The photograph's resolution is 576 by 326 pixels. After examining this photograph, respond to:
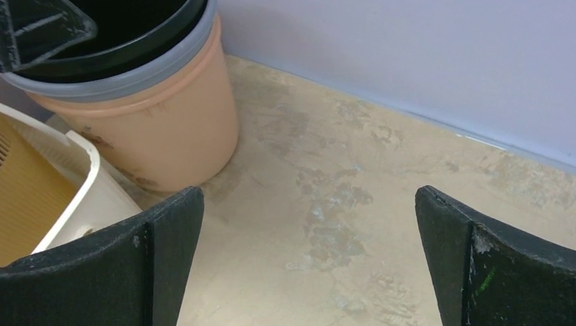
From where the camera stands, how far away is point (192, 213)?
140 mm

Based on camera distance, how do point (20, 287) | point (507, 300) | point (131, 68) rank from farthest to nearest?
point (131, 68) → point (507, 300) → point (20, 287)

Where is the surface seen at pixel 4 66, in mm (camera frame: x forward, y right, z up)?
(230, -174, 60)

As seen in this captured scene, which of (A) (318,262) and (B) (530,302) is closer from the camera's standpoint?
(B) (530,302)

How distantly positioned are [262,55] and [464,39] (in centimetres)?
38.2

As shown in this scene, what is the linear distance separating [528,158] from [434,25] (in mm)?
283

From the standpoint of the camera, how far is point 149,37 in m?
0.345

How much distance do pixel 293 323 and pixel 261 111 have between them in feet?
1.199

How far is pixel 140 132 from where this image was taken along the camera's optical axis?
0.425 m

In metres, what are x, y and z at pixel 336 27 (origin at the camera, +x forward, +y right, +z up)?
(0.589, 0.081, 0.226)

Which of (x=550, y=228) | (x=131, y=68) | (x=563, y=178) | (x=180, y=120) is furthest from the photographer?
(x=563, y=178)

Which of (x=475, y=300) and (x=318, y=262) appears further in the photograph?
(x=318, y=262)

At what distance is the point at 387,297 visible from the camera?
0.488 meters

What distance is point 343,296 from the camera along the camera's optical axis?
49.4cm

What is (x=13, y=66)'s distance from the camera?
0.235 metres

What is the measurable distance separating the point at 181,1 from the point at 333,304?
46.7 cm

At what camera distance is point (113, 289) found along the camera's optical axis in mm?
84

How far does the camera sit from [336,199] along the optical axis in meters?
0.568

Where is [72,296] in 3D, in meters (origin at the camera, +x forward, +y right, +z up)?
(0.070, -0.040, -0.025)

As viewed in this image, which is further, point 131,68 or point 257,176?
point 257,176

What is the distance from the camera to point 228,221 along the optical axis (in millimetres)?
564

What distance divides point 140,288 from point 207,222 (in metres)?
0.480

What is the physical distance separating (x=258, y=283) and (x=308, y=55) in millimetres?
409
